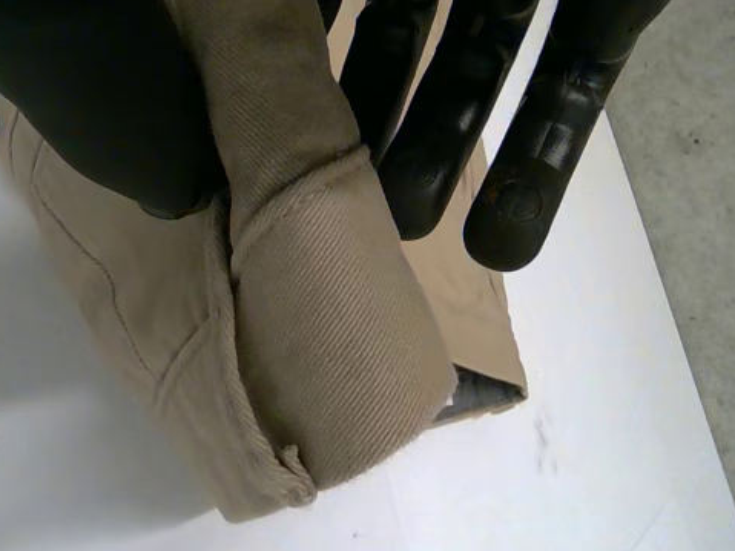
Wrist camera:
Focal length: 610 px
Prompt: Answer this for the image: pixel column 40, row 501 closer to the camera than pixel column 350, row 522? Return a boolean.
Response: true

Prompt: Can you estimate how far pixel column 514, row 306 is from pixel column 350, row 522?
Response: 21.3 cm

Prompt: Say whether pixel column 589, row 404 sits closer to the lens than pixel column 470, row 534 does. Return a boolean.
Response: false

Prompt: If you stretched a string from pixel column 688, row 11 straight to pixel column 589, row 404, how long would it be?
Response: 46.7 cm

Prompt: Say which is nearer to the lens: pixel column 688, row 11 or pixel column 562, row 298.
Response: pixel column 562, row 298

Prompt: Give me the depth of pixel column 514, row 306.
Response: 43.1 cm

